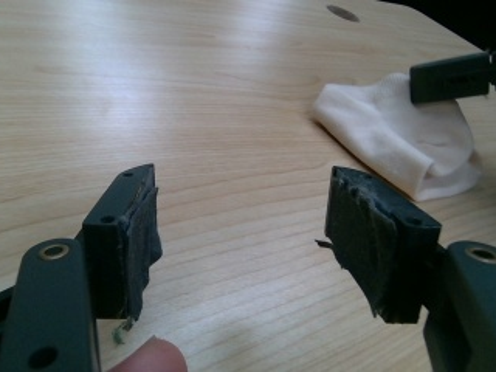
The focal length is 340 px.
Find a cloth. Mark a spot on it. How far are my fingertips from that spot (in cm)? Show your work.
Where the fingertips would meet: at (238, 208), depth: about 11.4 cm
Cloth: at (411, 140), depth: about 21.5 cm
Forward = object depth - fingertip depth = 21.5 - 11.4 = 10.1 cm
Right of the fingertips: about 12.0 cm
Down from the fingertips: about -3.7 cm
Straight-line distance = sqrt(forward^2 + right^2 + down^2) = sqrt(10.1^2 + 12.0^2 + (-3.7)^2) = 16.1 cm
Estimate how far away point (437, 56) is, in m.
0.440
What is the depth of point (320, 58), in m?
0.317
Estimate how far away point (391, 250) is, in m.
0.070
